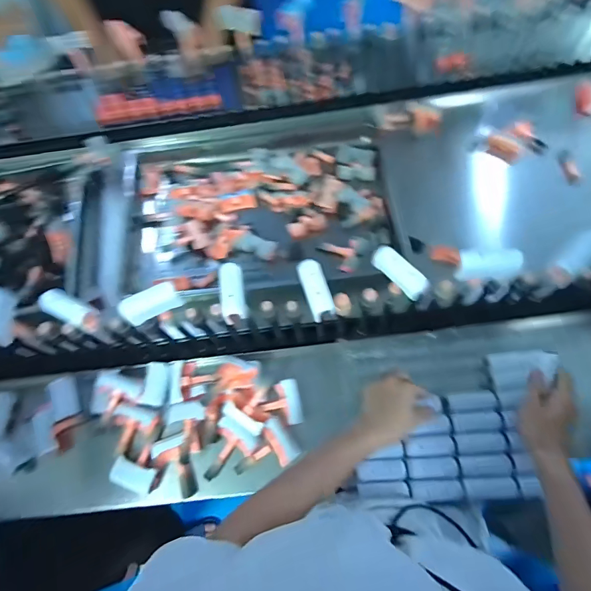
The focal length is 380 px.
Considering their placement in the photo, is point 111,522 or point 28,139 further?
point 28,139

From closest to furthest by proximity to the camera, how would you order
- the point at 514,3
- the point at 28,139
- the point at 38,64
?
1. the point at 514,3
2. the point at 38,64
3. the point at 28,139

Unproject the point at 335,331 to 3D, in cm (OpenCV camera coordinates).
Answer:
(7.3, 6.5, 70.5)

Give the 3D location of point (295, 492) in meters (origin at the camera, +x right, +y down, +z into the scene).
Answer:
(0.000, 0.278, 0.542)

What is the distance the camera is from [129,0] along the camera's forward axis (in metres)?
1.076

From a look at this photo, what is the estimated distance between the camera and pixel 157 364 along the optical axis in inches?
28.39

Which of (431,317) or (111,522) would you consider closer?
(431,317)

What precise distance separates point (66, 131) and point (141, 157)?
11.15 inches

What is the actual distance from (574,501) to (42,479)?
0.942m

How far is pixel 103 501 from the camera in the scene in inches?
35.73

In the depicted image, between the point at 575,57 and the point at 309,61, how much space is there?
2.068ft

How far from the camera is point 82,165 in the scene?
91.3 centimetres

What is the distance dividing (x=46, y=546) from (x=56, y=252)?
0.594m

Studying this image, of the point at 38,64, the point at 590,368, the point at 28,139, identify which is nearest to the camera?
the point at 590,368

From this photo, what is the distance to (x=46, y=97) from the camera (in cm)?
94.6

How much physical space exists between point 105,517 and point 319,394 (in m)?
0.596

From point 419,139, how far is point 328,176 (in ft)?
0.855

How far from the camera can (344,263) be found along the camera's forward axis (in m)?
0.784

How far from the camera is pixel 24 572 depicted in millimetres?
712

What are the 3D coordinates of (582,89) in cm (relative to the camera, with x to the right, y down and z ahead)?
(70.3, -50.4, 93.9)

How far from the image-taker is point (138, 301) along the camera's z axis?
0.515 m

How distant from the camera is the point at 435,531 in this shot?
51.8 centimetres
